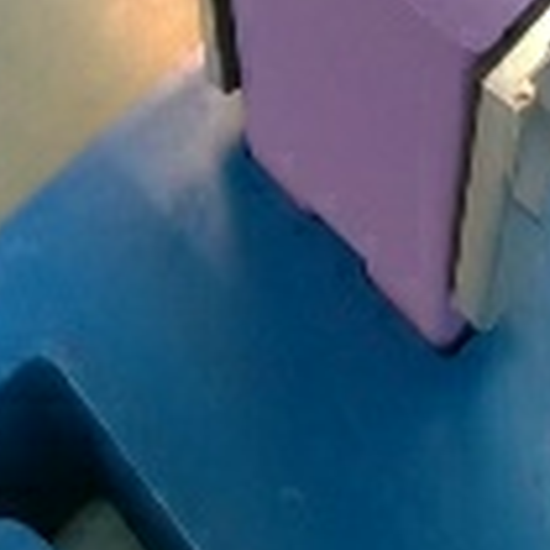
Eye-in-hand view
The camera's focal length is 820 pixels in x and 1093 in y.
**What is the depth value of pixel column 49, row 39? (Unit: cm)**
around 25.9 cm

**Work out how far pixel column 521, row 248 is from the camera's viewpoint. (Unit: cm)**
around 12.2 cm

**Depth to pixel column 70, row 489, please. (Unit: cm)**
around 17.8 cm

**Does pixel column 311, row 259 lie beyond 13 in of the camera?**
no

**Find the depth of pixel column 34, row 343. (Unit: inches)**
around 5.9 in

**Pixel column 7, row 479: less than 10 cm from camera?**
no

